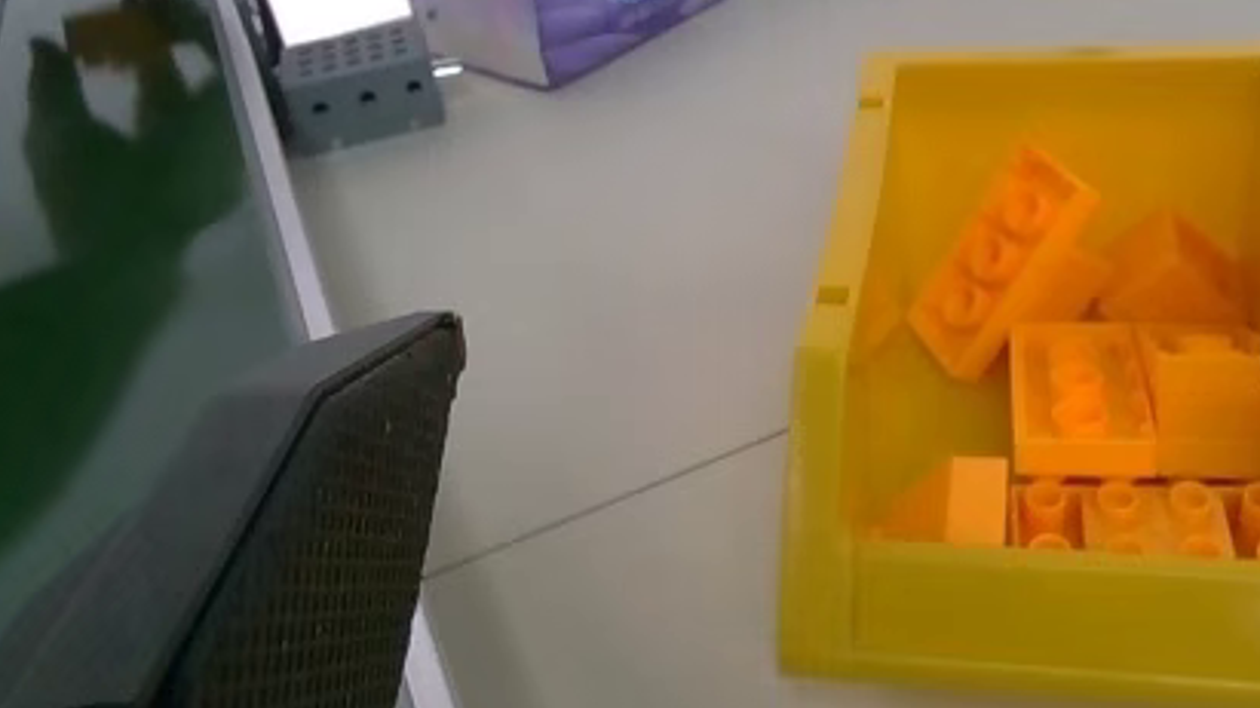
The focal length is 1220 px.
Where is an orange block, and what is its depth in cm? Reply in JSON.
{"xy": [1013, 271], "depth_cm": 33.4}
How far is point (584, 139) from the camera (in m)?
0.51
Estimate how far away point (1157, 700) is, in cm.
23.7
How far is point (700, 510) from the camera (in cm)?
32.2
